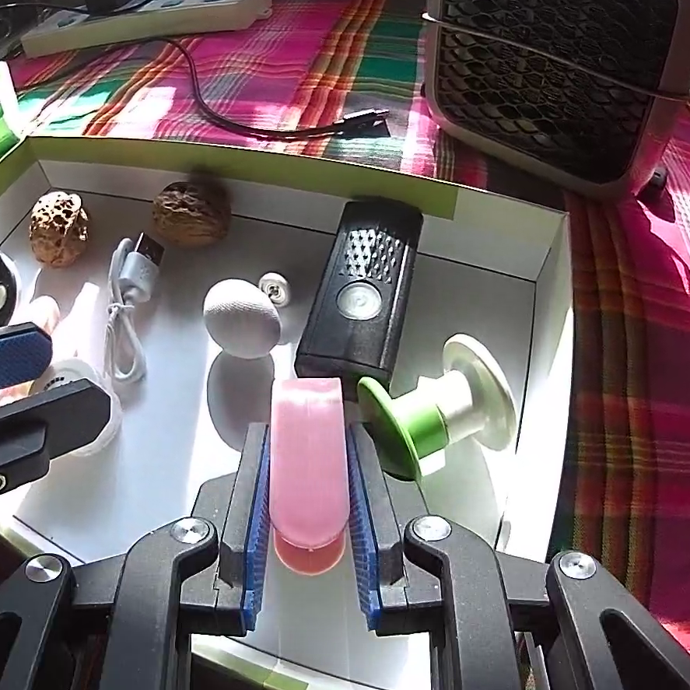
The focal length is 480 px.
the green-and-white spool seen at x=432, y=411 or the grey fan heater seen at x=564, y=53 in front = The green-and-white spool
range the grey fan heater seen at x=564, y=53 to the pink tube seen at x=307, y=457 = 16.8 centimetres
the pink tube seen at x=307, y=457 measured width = 1.7 centimetres
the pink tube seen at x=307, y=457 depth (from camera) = 10.2 centimetres
